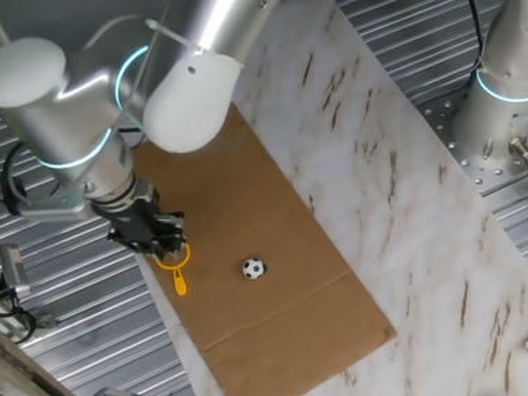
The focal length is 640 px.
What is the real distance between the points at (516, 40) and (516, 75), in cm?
6.8
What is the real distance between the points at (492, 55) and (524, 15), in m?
0.116
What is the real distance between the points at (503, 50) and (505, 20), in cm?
4.8
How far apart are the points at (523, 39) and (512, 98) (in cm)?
13.1
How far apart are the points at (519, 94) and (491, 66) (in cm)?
6.7
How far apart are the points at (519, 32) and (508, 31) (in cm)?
2.3
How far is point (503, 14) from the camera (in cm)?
97.0
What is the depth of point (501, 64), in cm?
102.3
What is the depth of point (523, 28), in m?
0.942
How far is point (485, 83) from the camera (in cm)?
108.0
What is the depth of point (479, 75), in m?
1.093
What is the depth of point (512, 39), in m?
0.974
